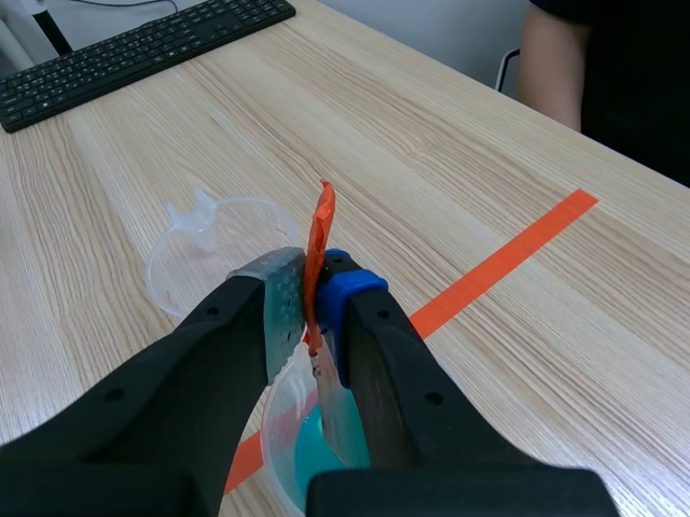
(1) Which is the closer of the two, point x=633, y=422 or point x=11, y=288?
Solution: Point x=633, y=422
(2) Which is the closer of the two, point x=254, y=486 or point x=37, y=347?
Solution: Point x=254, y=486
(3) Which is the closer of the two, point x=155, y=226 or point x=36, y=120?
Solution: Point x=155, y=226
